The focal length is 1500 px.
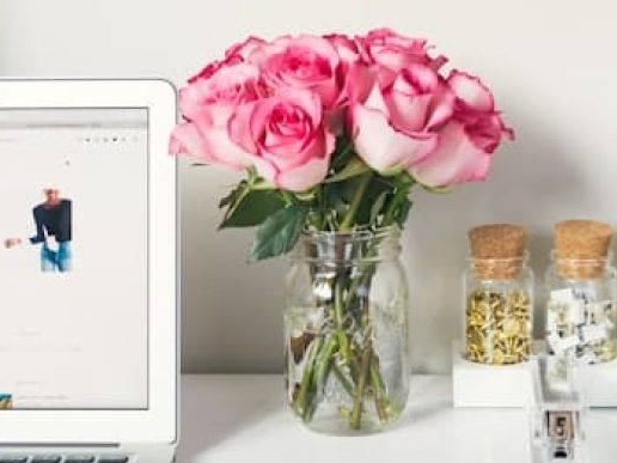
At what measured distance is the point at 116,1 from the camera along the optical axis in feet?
3.72

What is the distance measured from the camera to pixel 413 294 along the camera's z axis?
46.0 inches

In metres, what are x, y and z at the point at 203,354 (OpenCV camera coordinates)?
(-0.08, 0.10, 1.20)

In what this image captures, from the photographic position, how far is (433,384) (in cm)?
114

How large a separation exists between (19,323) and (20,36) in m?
0.26

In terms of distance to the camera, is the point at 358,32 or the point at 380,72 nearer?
the point at 380,72

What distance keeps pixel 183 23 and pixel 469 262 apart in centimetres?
28

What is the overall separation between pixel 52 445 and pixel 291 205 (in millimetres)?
223

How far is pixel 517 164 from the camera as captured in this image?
3.71 ft

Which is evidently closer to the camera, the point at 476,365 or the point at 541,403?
the point at 541,403

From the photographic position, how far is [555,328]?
109cm

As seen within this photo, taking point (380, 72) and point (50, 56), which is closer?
point (380, 72)

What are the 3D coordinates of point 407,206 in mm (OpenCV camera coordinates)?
(68, -17, 1030)

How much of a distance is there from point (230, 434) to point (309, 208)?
0.17 metres

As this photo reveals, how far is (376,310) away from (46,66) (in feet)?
1.08

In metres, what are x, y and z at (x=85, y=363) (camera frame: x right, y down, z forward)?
(-0.15, 0.09, 0.99)

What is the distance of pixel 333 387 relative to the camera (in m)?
1.03

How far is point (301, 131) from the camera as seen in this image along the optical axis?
3.01ft

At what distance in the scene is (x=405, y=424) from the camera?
1.05 meters

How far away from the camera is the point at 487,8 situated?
43.6 inches

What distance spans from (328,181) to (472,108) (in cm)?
11
